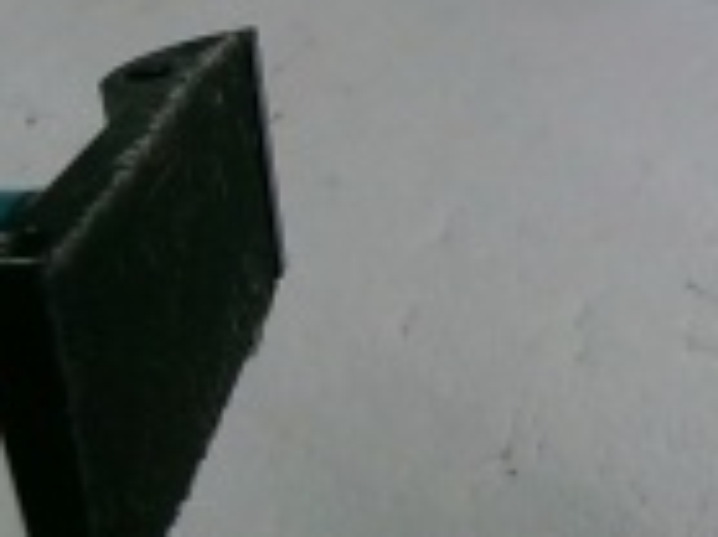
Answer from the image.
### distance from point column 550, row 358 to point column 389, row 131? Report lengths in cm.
5.6cm or so.

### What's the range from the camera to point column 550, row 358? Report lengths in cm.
Maybe 18.0cm.

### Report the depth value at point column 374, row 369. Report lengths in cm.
That's 18.3cm.

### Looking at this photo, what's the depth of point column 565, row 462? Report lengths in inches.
It's about 6.7in away.

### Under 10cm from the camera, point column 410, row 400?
No.

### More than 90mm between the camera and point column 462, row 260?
Yes.

